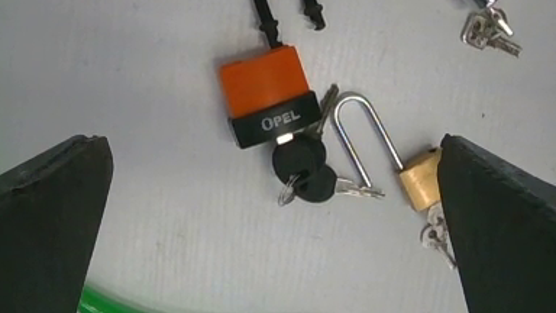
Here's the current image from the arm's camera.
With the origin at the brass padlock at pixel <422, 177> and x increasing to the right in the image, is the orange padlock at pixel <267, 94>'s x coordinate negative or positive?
negative
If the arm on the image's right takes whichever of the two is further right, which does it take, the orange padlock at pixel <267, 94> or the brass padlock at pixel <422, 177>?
the brass padlock
